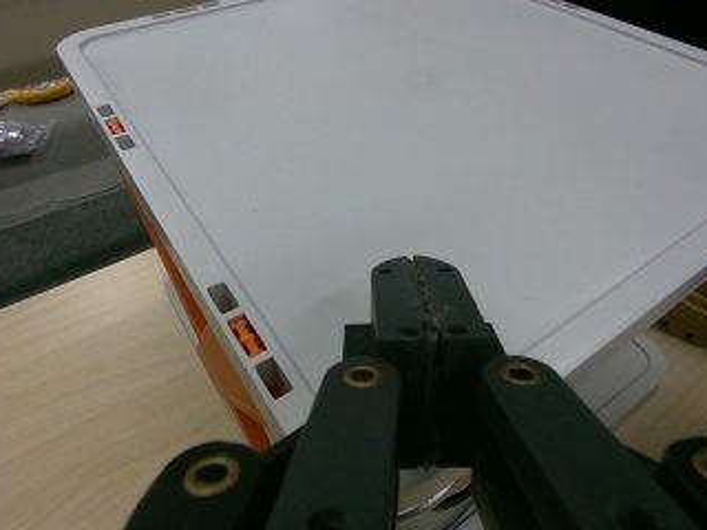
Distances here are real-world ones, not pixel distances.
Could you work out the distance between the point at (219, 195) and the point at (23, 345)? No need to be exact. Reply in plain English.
That's roughly 25cm.
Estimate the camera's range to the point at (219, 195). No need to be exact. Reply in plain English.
Maybe 15cm.
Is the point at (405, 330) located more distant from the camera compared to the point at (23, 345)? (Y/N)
N
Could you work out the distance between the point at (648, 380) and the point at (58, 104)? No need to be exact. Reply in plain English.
About 214cm apart.
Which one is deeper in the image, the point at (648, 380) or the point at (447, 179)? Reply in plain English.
The point at (648, 380) is farther.
